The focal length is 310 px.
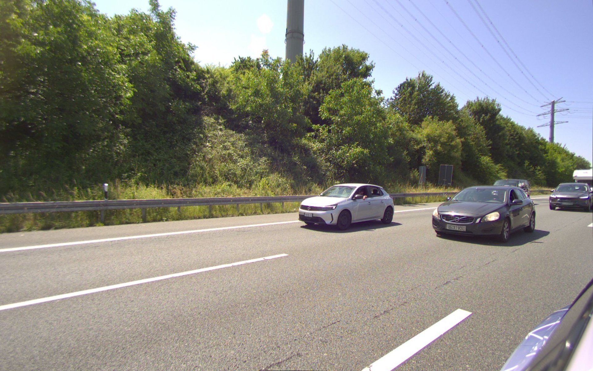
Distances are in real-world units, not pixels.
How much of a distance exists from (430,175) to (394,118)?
7537mm

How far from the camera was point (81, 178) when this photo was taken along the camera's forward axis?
13.4 m

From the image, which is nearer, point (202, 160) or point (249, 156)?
point (202, 160)

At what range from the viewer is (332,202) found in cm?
958

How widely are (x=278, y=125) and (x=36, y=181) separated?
51.6 ft

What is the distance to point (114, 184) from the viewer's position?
13489mm

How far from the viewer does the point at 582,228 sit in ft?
33.7

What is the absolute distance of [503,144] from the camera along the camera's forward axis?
2363 inches

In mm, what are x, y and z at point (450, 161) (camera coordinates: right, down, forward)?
(17960, -2199, 34838)

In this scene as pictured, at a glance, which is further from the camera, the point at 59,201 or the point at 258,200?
the point at 258,200

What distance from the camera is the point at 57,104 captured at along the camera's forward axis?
13489 mm

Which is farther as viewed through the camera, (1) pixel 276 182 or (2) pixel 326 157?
(2) pixel 326 157

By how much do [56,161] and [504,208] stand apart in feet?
55.6

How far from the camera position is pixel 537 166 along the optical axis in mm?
77243

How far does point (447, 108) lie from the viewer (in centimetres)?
4344

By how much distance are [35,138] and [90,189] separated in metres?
5.67

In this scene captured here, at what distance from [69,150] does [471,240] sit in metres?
17.3

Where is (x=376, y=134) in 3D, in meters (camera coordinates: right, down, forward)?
(6.83, -3.72, 24.88)

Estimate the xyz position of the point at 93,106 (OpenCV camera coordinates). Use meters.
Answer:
(-11.16, -4.07, 17.15)

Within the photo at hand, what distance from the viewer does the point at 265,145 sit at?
22244mm

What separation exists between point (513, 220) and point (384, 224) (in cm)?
389

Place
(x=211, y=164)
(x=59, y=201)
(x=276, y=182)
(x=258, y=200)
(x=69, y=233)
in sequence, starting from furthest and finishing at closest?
(x=276, y=182)
(x=211, y=164)
(x=258, y=200)
(x=59, y=201)
(x=69, y=233)

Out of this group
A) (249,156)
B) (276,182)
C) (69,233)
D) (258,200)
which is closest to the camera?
(69,233)
